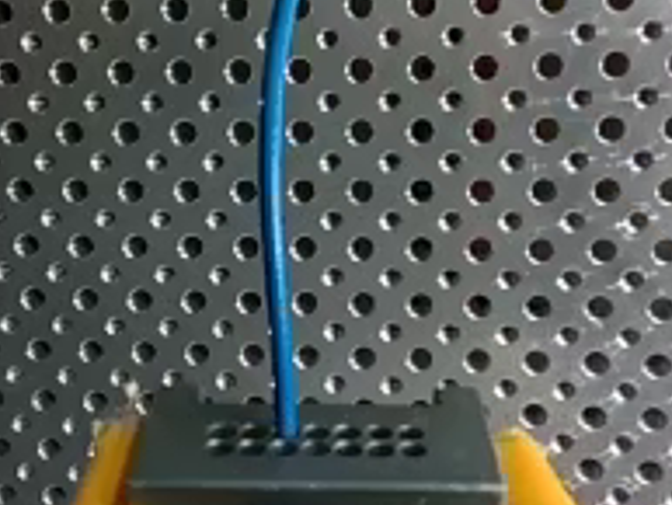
Measured in 3D, the distance from point (624, 395) to point (342, 95) is 14.3cm.
Looking at point (74, 475) and point (558, 50), the one further back is point (74, 475).
The camera sees point (19, 311) at a depth of 37.9cm.
From the viewpoint of this photo, point (597, 148) is 34.3cm away.
The distance between the lens and point (342, 95) is 34.7cm.
In this image, the depth of point (134, 356) is roughly 37.9cm.
